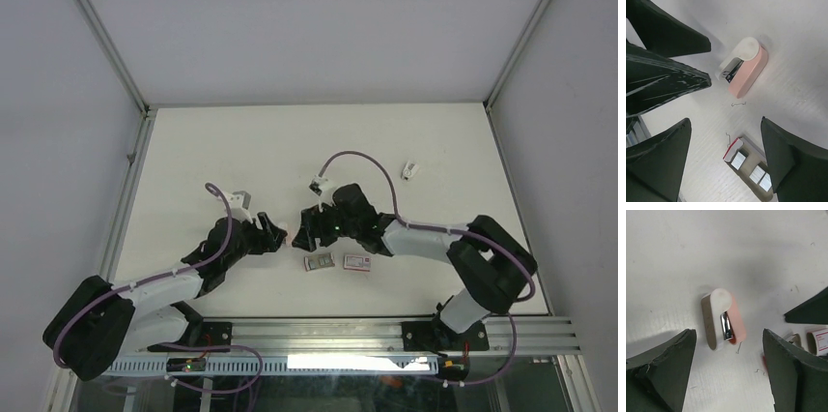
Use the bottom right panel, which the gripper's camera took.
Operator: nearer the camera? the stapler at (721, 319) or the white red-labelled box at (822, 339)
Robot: The stapler.
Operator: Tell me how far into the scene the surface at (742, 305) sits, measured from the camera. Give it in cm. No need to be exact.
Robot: 22 centimeters.
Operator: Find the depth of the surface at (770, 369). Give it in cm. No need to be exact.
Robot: 12 centimeters.
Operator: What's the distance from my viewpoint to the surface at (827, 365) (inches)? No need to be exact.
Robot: 3 inches.
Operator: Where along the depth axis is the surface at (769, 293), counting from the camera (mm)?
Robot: 250 millimeters.
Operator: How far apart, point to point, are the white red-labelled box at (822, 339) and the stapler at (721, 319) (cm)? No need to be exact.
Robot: 20 centimeters.
